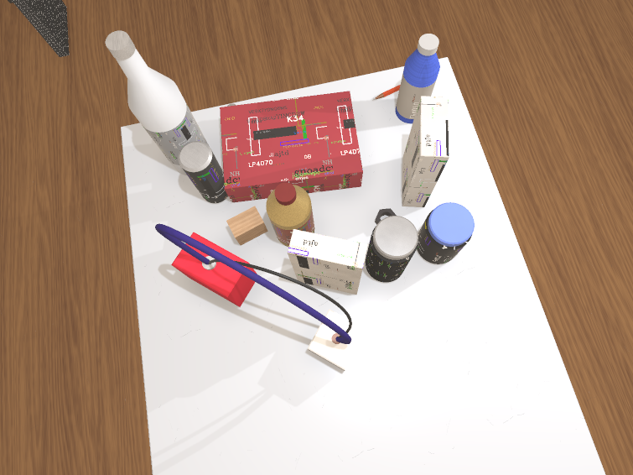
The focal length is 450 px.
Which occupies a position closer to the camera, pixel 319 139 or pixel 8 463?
pixel 319 139

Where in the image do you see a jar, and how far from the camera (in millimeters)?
(391, 248), 613 millimeters

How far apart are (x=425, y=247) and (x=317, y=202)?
20.6 cm

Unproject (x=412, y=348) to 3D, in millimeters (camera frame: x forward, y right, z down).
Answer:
(718, 152, 176)

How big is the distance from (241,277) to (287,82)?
1.465 meters

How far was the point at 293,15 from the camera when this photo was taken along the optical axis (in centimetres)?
205.8

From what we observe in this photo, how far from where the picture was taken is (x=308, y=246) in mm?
590

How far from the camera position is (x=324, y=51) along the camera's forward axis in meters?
1.989

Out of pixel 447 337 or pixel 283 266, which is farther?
pixel 283 266

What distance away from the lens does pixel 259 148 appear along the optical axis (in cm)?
77.0

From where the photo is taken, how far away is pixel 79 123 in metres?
1.929

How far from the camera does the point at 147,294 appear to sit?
76.4 cm

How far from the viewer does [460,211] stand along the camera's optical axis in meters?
0.669

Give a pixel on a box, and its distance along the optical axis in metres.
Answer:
(425, 150), 0.619 metres

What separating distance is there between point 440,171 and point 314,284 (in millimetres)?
269

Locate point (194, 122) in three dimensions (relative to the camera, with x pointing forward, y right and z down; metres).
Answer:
(0.739, -0.199, -0.187)

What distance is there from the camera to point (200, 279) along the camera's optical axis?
669 millimetres

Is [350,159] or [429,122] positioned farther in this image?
[350,159]

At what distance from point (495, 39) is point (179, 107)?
1.757 meters

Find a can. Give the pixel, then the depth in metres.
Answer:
(203, 170), 0.689 metres
